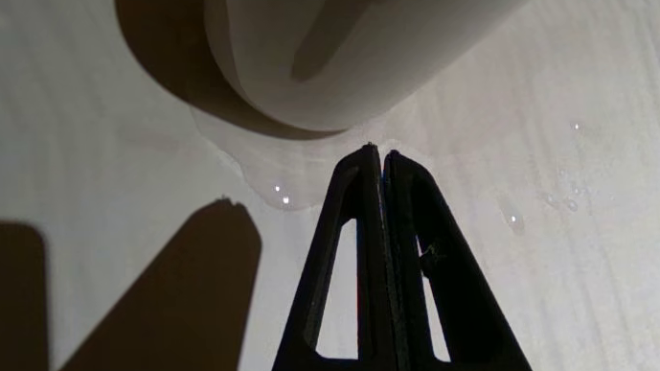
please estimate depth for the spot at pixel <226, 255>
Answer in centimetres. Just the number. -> 19.5
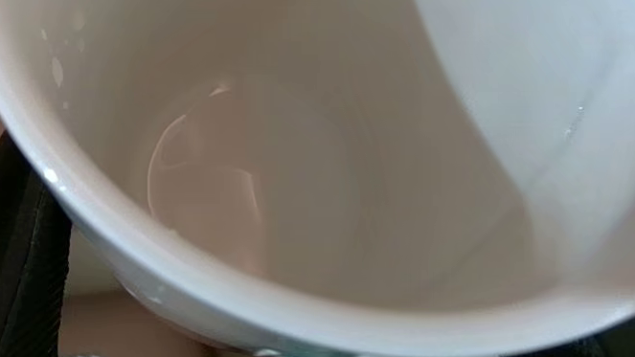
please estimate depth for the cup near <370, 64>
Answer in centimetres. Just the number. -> 13.5
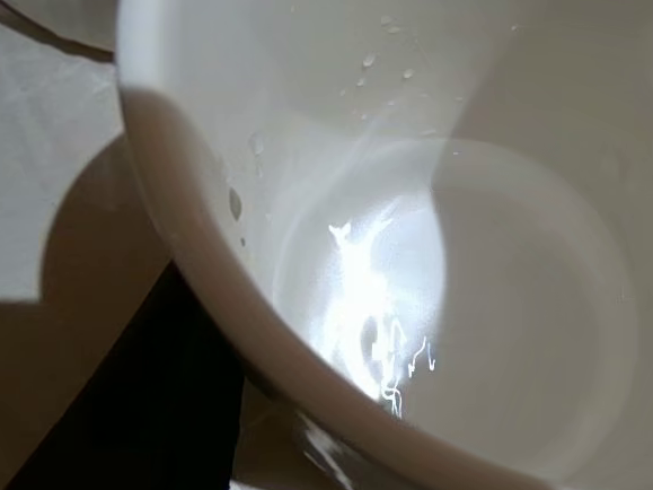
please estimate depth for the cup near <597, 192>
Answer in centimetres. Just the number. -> 14.3
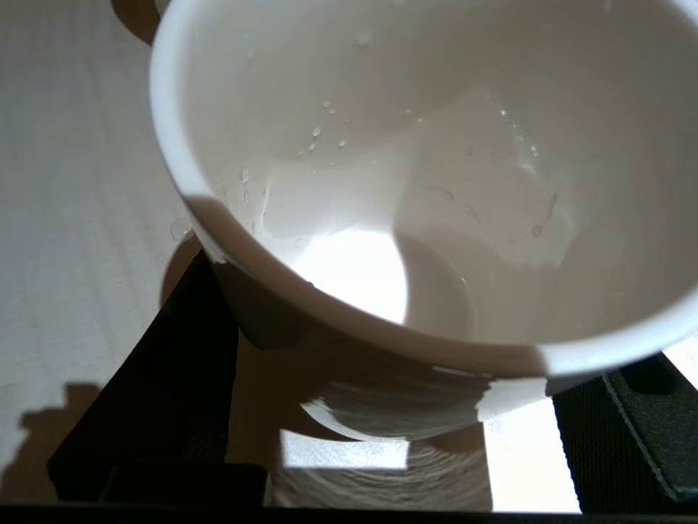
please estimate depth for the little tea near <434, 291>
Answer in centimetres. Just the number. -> 16.2
